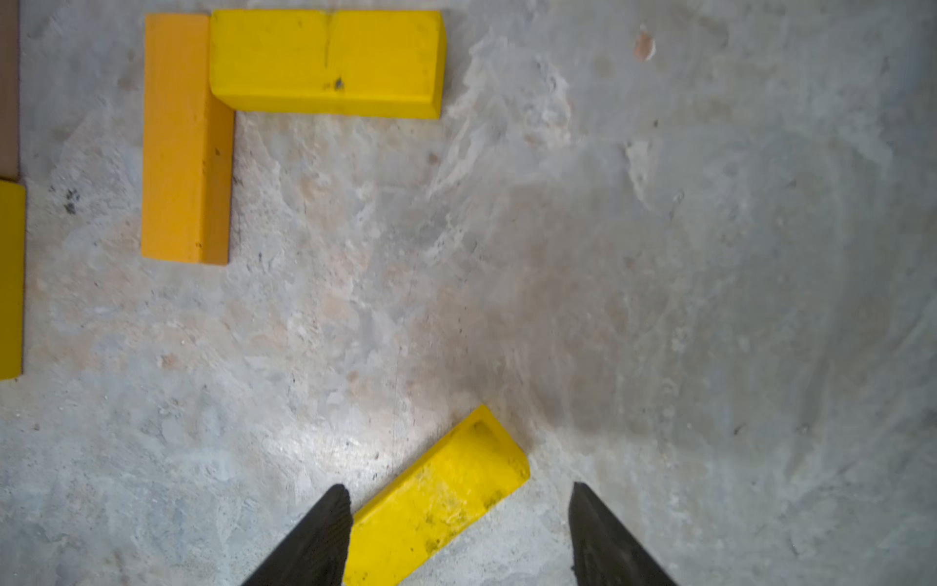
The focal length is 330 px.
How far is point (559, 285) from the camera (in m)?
0.136
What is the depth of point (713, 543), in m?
0.135
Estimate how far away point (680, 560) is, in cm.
13.8
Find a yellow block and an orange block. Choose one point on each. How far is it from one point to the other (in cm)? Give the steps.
Yellow block: at (473, 469), depth ≈ 13.0 cm
Orange block: at (187, 120), depth ≈ 13.4 cm
Gap across the image ≈ 17.6 cm
Depth gap = 13.4 - 13.0 = 0.4 cm
Straight-line distance = sqrt(gap across the image^2 + depth gap^2) = sqrt(17.6^2 + 0.4^2) = 17.6 cm
